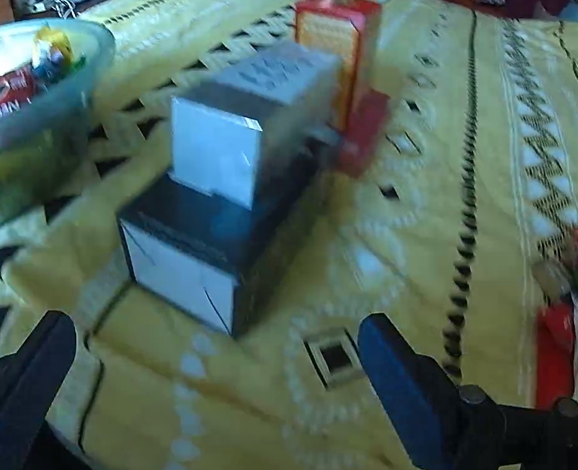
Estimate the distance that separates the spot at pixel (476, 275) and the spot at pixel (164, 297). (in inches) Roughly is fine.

The distance is about 10 inches.

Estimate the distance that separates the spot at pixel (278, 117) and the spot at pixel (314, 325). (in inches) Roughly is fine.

The distance is about 5 inches.

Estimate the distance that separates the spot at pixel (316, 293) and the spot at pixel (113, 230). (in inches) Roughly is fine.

The distance is about 6 inches.

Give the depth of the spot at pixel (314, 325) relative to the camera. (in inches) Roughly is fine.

Roughly 10 inches from the viewpoint.

